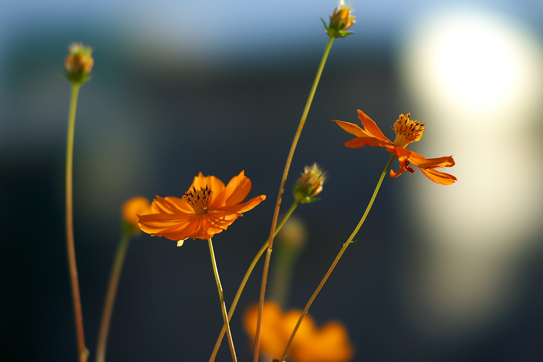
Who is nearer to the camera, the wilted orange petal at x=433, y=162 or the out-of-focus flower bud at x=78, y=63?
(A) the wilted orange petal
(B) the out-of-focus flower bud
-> A
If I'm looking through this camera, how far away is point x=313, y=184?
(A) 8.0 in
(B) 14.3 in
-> A
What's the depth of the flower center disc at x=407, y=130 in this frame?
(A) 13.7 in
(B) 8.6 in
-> B
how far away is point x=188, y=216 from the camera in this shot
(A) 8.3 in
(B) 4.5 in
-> A
